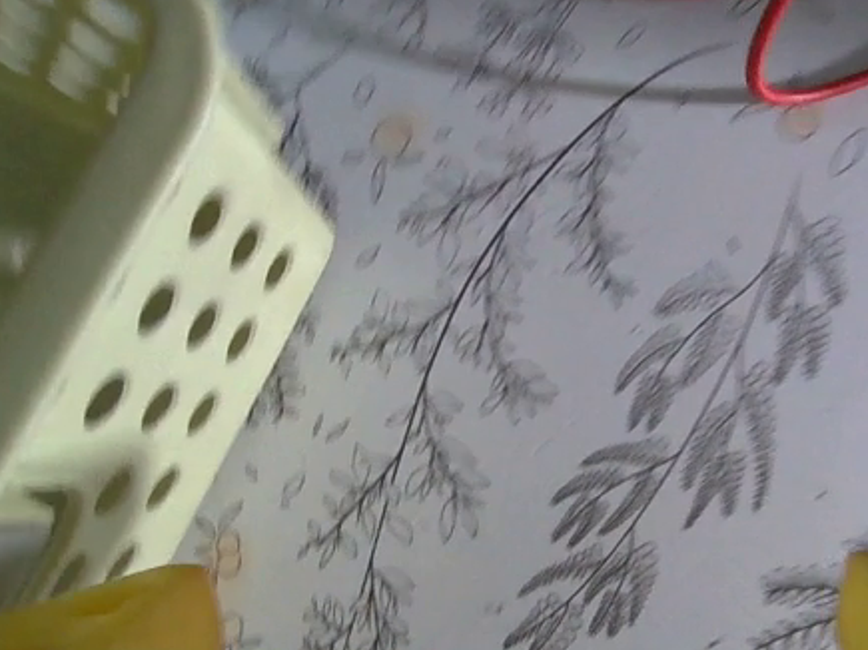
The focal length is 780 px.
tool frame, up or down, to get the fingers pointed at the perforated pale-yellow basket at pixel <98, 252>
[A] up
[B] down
A
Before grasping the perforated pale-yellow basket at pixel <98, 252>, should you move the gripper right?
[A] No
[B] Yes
A
